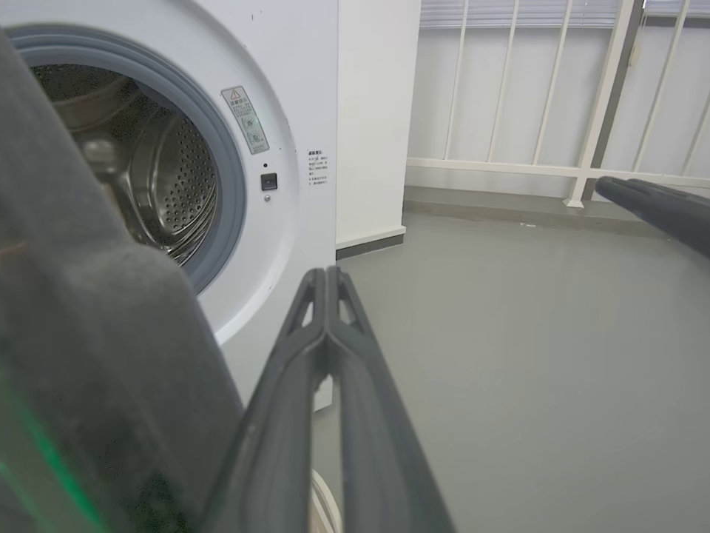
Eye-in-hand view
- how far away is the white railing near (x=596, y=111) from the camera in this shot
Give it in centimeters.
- about 136.6 centimeters
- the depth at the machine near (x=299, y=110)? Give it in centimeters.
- about 44.2 centimeters
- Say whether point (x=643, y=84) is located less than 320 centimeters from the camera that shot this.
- yes
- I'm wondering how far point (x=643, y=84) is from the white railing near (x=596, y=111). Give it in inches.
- about 6.8 inches
